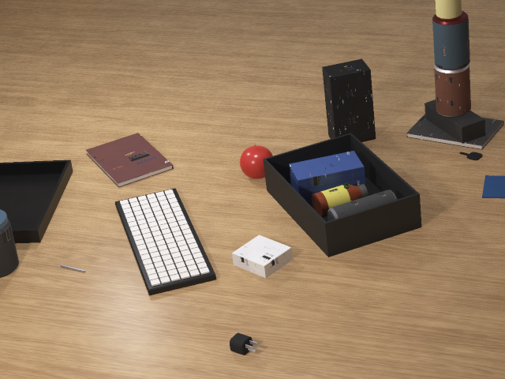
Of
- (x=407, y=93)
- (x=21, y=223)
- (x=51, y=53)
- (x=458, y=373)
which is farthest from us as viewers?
(x=51, y=53)

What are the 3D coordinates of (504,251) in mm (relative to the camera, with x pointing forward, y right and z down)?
(2680, 469, 115)

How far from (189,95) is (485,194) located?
2.801 ft

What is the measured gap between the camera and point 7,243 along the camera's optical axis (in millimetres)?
2769

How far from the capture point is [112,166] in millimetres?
3121

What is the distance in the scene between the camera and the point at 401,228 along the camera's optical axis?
9.077 feet

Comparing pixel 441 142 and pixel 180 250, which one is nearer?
pixel 180 250

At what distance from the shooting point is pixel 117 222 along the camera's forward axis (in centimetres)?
293.0

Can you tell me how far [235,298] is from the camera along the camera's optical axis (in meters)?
2.64

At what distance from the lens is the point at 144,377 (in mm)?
2464

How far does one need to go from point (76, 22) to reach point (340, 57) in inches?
31.29

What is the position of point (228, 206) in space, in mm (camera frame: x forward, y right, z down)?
(2936, -49, 35)

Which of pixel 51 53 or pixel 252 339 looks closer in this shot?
pixel 252 339

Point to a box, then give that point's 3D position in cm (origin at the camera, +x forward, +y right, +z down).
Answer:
(326, 174), at (286.3, 14.7, -3.1)

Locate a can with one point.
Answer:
[452,91]

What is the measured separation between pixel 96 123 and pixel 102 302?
75.1 centimetres

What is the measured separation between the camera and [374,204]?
2.77 metres

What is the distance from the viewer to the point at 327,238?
8.885ft

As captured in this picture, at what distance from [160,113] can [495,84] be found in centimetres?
77.2
